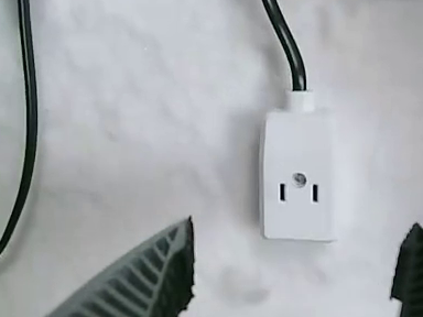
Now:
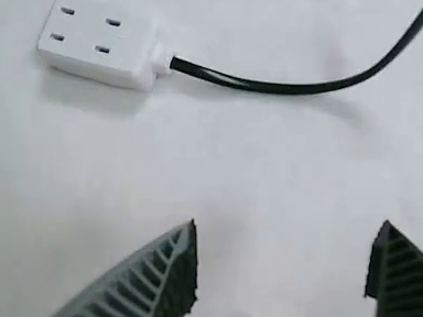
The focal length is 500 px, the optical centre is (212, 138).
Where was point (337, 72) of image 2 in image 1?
out of view
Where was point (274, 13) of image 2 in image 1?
out of view
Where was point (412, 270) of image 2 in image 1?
on the gripper
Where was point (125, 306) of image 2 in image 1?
on the gripper
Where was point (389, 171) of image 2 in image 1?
out of view
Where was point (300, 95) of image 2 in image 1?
out of view
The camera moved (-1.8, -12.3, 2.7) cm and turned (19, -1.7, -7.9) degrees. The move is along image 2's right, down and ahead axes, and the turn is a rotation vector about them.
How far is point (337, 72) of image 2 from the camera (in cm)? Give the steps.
Same point in image 1: out of view, so can't triangulate
Depth: about 19.6 cm
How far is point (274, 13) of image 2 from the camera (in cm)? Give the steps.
Same point in image 1: out of view, so can't triangulate
Depth: about 20.4 cm
